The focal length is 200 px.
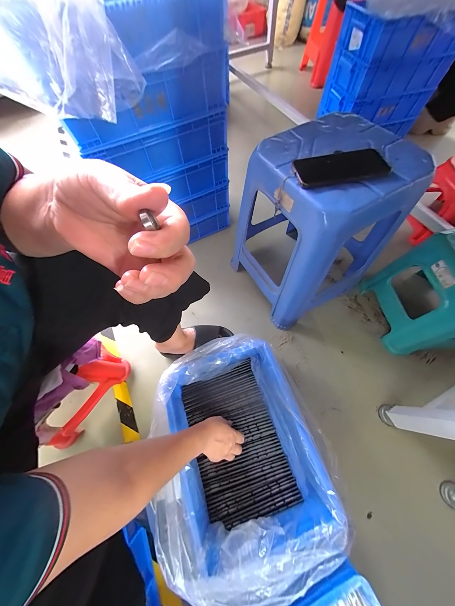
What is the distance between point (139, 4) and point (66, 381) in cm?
75.6

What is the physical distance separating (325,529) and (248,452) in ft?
0.66

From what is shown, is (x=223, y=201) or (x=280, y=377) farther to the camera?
(x=223, y=201)

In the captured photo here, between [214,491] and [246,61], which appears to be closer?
[214,491]

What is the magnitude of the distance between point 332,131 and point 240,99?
1286 mm

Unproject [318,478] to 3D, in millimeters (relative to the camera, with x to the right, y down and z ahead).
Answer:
(198, 383, 430)

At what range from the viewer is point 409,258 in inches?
21.27

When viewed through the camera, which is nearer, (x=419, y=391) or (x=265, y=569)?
(x=265, y=569)

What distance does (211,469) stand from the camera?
51.3cm

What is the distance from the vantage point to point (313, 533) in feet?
1.30

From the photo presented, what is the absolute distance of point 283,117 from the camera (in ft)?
3.36

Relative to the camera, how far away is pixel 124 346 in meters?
0.70

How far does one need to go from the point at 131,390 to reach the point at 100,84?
2.364 feet

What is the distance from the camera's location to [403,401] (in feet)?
1.88

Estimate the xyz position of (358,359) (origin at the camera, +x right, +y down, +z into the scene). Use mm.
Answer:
(423, 184, 639)

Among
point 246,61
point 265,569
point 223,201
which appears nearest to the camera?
point 265,569

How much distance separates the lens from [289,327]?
2.216 feet

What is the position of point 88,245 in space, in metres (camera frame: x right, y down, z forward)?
(-0.115, -0.048, 0.164)

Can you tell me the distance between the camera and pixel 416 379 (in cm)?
59.4

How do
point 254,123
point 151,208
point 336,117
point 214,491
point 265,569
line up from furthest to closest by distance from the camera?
point 254,123
point 214,491
point 336,117
point 265,569
point 151,208

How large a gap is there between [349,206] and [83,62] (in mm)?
494

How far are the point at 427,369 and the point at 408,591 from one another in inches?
19.59

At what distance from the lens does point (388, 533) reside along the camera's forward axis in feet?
1.51
